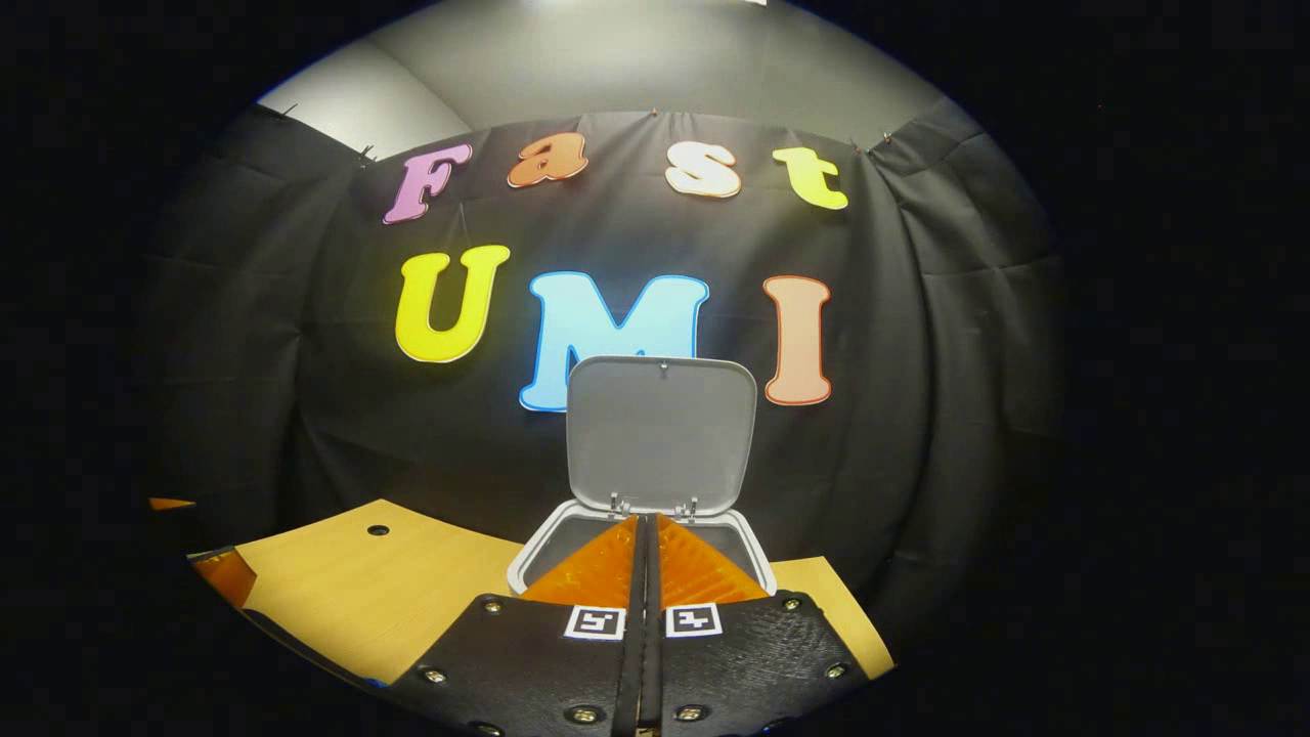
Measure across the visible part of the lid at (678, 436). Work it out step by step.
Real size ≈ 19.4 cm
Opposite edges: (567, 431), (750, 440)
Apparent size = √((750 − 567)² + (440 − 431)²) = 183 px
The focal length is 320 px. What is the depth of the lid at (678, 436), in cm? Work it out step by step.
Distance from the camera = focal length × real size / apparent size = 320 × 19.4 / 183 = 33.9 cm
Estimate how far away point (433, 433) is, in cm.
58.3
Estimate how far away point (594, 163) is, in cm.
62.9
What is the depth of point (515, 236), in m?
0.61
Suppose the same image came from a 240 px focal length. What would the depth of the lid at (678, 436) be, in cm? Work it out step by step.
Distance from the camera = focal length × real size / apparent size = 240 × 19.4 / 183 = 25.4 cm
